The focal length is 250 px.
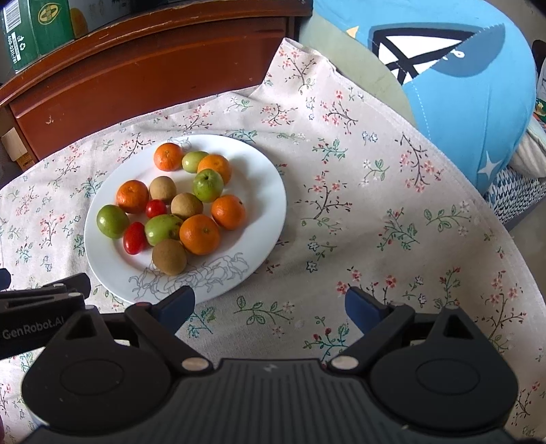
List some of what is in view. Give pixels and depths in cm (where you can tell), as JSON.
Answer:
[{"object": "blue cushion", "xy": [470, 85]}, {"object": "white plate", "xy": [266, 191], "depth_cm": 23.7}]

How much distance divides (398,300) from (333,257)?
0.068 metres

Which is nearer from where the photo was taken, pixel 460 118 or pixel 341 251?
pixel 460 118

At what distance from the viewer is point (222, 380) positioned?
0.051 meters

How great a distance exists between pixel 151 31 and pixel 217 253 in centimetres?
27.6

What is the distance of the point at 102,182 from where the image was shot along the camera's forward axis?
0.260m

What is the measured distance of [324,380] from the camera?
5.0cm

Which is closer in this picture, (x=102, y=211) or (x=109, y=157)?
(x=102, y=211)

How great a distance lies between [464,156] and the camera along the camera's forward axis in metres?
0.149

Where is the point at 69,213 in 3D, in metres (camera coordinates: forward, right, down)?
(0.232, -0.238, -0.020)

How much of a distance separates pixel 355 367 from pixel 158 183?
0.223 meters

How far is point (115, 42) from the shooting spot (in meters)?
0.199

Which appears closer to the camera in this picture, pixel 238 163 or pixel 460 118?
pixel 460 118

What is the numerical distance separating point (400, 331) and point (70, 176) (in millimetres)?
391

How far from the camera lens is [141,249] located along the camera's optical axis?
0.200m

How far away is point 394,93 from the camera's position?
0.186 m

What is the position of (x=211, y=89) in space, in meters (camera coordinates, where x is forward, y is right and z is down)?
(0.327, -0.086, -0.207)

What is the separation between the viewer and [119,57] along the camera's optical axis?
22.7cm
